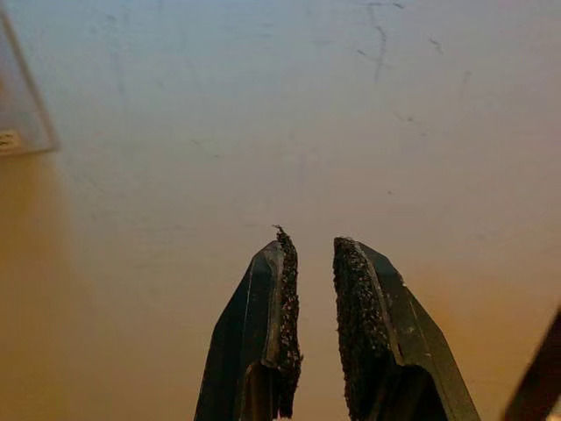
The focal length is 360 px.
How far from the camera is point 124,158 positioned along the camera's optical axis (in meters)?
0.247

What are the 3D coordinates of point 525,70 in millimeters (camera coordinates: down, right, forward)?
(-79, 142, 205)

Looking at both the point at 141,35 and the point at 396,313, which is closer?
the point at 396,313

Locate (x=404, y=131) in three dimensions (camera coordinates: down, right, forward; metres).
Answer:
(-0.048, 0.079, 0.226)

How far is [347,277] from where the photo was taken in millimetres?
92

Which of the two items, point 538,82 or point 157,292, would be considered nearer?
point 538,82

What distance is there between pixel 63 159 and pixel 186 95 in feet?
0.341

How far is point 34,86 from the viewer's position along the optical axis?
22.8 centimetres

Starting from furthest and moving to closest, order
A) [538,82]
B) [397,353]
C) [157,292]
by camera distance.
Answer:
[157,292]
[538,82]
[397,353]

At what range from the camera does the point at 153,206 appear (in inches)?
10.39

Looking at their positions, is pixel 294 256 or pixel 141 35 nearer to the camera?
pixel 294 256

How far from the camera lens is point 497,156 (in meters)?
0.228

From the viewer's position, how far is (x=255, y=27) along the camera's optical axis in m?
0.206

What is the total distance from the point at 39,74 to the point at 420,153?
25.0cm

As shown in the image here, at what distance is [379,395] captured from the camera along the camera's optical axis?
0.072 meters

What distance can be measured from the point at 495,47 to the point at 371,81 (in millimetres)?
70

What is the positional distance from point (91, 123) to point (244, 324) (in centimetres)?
21.8

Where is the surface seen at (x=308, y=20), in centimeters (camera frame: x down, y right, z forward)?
(-10.7, 1.6, 20.3)

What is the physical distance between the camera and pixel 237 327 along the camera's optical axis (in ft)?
0.242

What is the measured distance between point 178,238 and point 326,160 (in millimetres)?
129

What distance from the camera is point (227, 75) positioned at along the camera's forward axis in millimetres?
218

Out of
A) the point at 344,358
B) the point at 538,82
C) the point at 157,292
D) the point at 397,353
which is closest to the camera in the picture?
the point at 397,353
